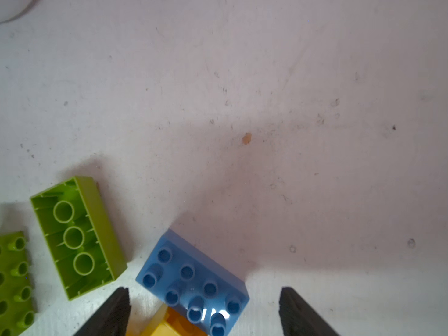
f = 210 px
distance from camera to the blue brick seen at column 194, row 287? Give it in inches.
Somewhere near 4.9 inches.

